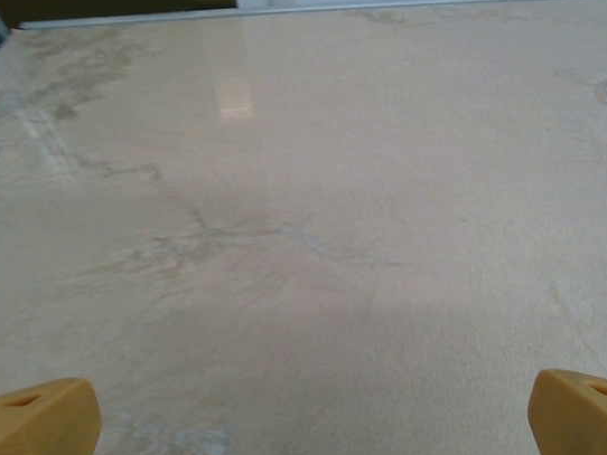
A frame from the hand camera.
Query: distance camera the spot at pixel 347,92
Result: roughly 29.9 centimetres
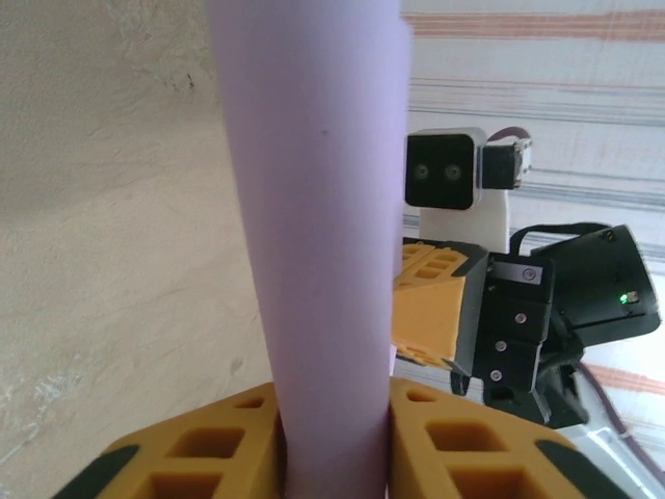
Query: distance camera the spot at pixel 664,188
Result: roughly 56.7 centimetres
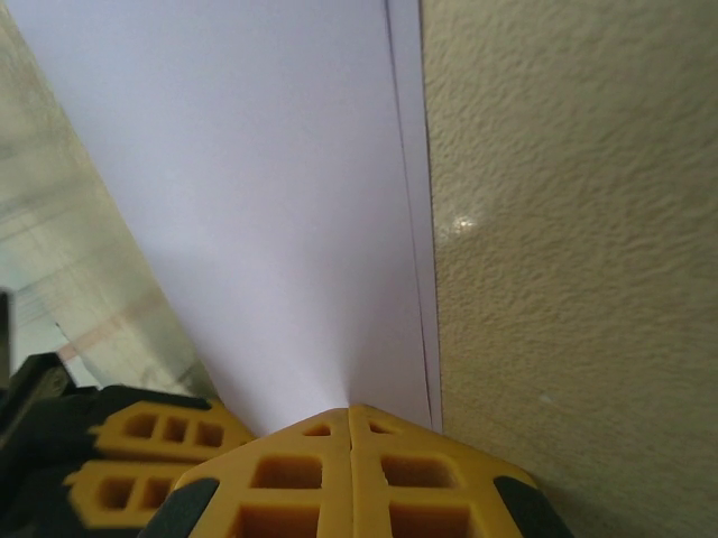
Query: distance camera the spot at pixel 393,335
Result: roughly 6.7 centimetres
